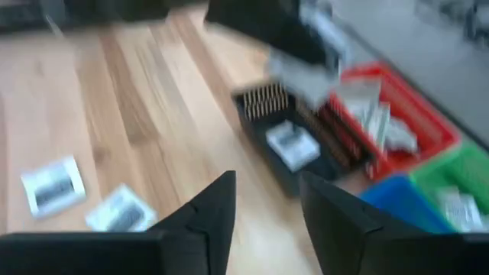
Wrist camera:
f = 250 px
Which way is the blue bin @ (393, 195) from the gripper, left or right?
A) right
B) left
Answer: A) right
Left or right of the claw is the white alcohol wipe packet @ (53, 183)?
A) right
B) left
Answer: B) left
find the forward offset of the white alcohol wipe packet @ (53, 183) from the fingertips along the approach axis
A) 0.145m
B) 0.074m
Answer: A) 0.145m
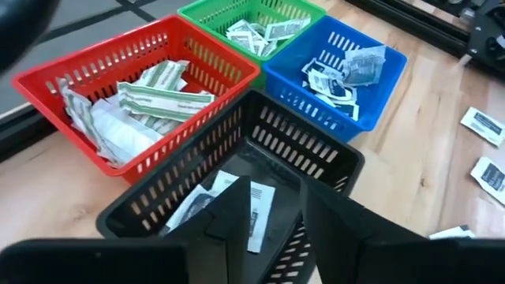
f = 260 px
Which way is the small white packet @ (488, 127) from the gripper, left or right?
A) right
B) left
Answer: A) right
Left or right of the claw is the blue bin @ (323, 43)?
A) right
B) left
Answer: A) right
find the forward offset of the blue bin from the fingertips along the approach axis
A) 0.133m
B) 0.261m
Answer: B) 0.261m
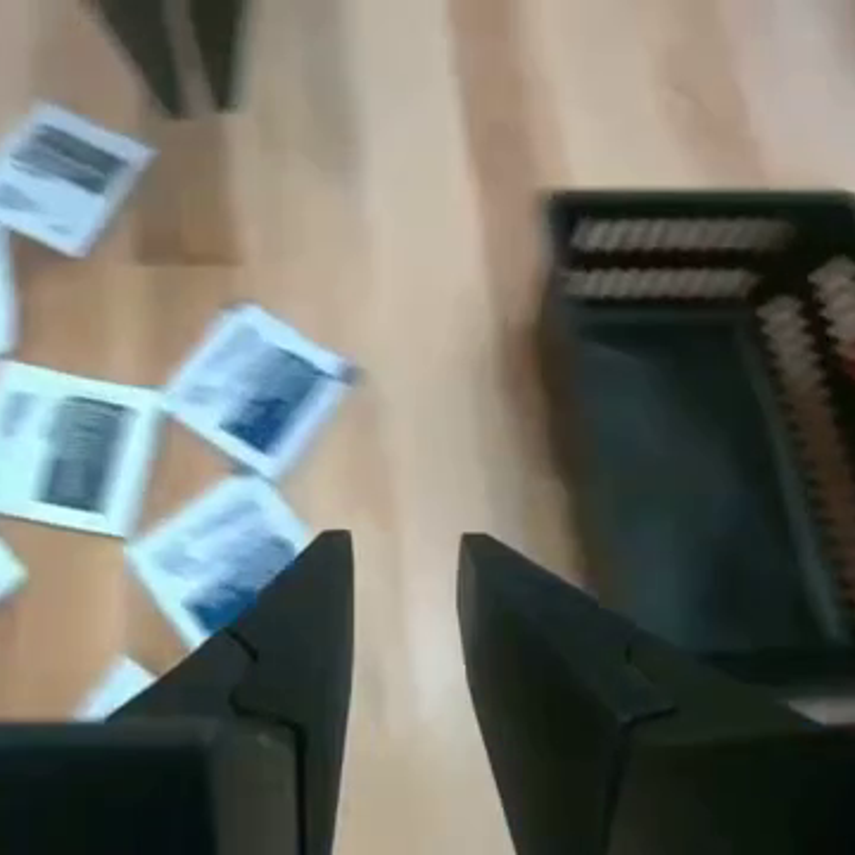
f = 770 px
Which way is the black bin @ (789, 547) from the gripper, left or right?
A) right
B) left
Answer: A) right
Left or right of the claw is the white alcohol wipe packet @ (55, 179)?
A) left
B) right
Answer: A) left
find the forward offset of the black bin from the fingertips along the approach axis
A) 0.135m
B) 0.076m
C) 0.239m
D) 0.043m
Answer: A) 0.135m
